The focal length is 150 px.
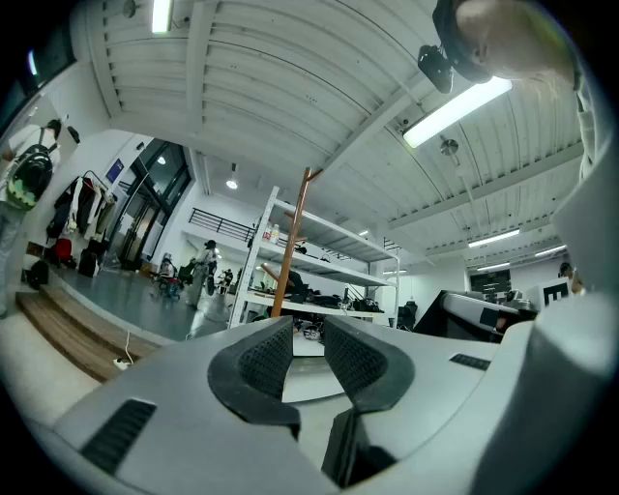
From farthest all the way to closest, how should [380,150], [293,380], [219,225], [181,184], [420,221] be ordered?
[219,225] > [181,184] > [420,221] > [380,150] > [293,380]

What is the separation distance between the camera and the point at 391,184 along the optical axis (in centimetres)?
203.4

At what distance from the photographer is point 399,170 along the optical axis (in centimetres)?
176.1

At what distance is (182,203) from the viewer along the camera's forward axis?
473.3 cm

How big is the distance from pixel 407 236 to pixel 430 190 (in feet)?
5.58

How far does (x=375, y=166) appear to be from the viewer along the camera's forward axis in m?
1.82

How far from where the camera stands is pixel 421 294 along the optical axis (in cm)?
461.4

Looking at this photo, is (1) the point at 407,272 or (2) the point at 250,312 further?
(1) the point at 407,272

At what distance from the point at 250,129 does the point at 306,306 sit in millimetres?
2232

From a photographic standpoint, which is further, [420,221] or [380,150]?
[420,221]

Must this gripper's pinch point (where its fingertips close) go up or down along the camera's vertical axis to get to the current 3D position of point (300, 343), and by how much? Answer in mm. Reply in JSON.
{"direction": "down", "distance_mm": 968}

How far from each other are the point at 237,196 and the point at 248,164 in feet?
18.10

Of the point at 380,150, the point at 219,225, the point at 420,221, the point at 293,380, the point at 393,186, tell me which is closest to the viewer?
the point at 293,380

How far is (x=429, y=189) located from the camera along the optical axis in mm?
1883

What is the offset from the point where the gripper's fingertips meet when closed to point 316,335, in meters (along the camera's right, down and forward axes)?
(0.084, 0.999, 1.459)

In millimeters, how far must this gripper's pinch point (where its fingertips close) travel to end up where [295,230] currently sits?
506

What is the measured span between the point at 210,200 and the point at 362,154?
24.047 ft

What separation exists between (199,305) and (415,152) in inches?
197.33

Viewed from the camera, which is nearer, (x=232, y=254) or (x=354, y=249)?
(x=354, y=249)

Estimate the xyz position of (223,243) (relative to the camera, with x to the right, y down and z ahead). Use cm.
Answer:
(-395.5, -18.2, 624.4)

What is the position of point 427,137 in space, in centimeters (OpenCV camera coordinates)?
(111.1, -103.2, 95.6)

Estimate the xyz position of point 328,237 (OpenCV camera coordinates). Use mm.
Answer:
(243, -122, 1818)

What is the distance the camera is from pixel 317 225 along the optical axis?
62.37 inches

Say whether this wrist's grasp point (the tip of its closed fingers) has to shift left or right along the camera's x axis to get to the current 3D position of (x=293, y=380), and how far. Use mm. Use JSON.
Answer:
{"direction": "left", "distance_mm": 181}

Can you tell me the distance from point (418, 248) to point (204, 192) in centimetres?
927.6

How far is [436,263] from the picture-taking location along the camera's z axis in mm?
4407

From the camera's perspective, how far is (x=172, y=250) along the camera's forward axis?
4.84 metres
